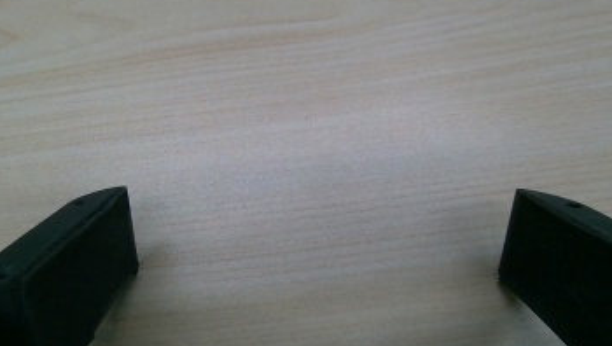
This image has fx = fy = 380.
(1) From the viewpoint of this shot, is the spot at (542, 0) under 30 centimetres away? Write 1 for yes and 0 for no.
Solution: 1
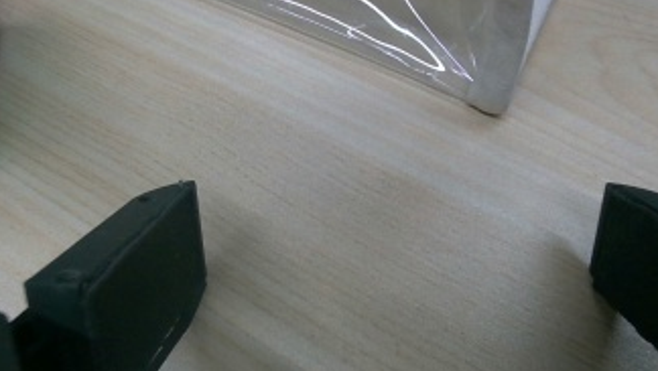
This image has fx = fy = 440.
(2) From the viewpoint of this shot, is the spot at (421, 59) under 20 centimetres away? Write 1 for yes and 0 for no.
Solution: 1
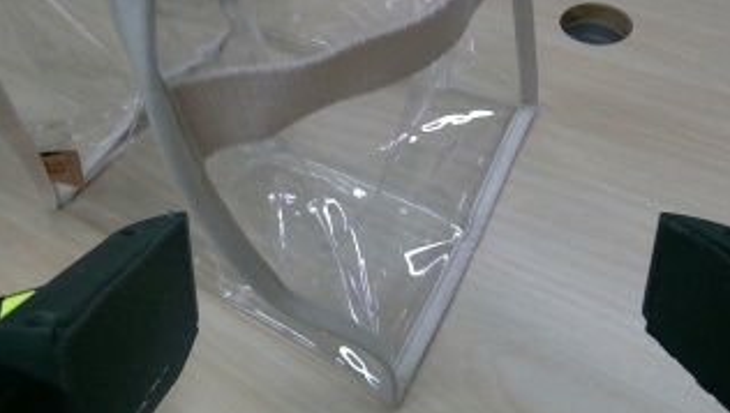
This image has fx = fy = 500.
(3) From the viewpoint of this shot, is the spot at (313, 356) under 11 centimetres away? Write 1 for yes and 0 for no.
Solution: 0
